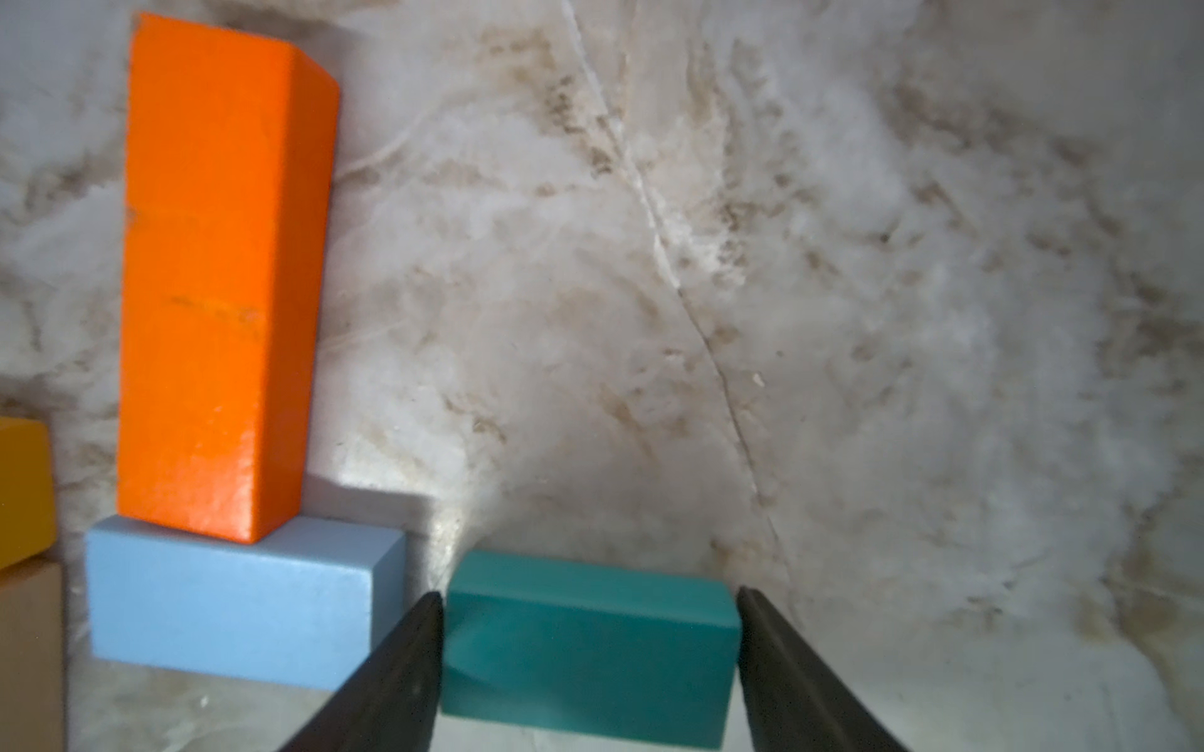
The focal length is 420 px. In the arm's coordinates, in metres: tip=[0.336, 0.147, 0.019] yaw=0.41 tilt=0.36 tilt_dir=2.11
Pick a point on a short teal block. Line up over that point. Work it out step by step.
Short teal block: pixel (587, 645)
Where the gripper would land: (596, 614)
Error right in the image: about -0.001 m
Error up in the image: about 0.002 m
Image right, in the arm's axes = (cos(yaw), sin(yaw)) = (cos(0.41), sin(0.41)) = (0.917, 0.399)
Image up, in the arm's axes = (-sin(yaw), cos(yaw)) = (-0.399, 0.917)
Move = error right * image right + error up * image up = -0.001 * (0.917, 0.399) + 0.002 * (-0.399, 0.917) = (-0.002, 0.001) m
New position = tip + move = (0.336, 0.147) + (-0.002, 0.001) = (0.334, 0.148) m
Distance to move = sqrt((-0.002)^2 + 0.001^2) = 0.002 m
Lined up before the move (within 0.02 m)? 0.002 < 0.02, so yes
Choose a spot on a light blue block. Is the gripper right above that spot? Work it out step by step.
Light blue block: pixel (235, 605)
Where the gripper would land: (596, 614)
Error right in the image: about -0.073 m
Error up in the image: about 0.008 m
Image right, in the arm's axes = (cos(yaw), sin(yaw)) = (cos(0.41), sin(0.41)) = (0.917, 0.399)
Image up, in the arm's axes = (-sin(yaw), cos(yaw)) = (-0.399, 0.917)
Move = error right * image right + error up * image up = -0.073 * (0.917, 0.399) + 0.008 * (-0.399, 0.917) = (-0.070, -0.022) m
New position = tip + move = (0.336, 0.147) + (-0.070, -0.022) = (0.266, 0.125) m
Distance to move = sqrt((-0.070)^2 + (-0.022)^2) = 0.073 m
Lined up (within 0.02 m)? 0.073 >= 0.02, so no
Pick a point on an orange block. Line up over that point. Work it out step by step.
Orange block: pixel (221, 281)
Where the gripper would land: (596, 614)
Error right in the image: about -0.069 m
Error up in the image: about 0.068 m
Image right, in the arm's axes = (cos(yaw), sin(yaw)) = (cos(0.41), sin(0.41)) = (0.917, 0.399)
Image up, in the arm's axes = (-sin(yaw), cos(yaw)) = (-0.399, 0.917)
Move = error right * image right + error up * image up = -0.069 * (0.917, 0.399) + 0.068 * (-0.399, 0.917) = (-0.090, 0.035) m
New position = tip + move = (0.336, 0.147) + (-0.090, 0.035) = (0.246, 0.182) m
Distance to move = sqrt((-0.090)^2 + 0.035^2) = 0.097 m
Lined up before the move (within 0.02 m)? 0.097 >= 0.02, so no
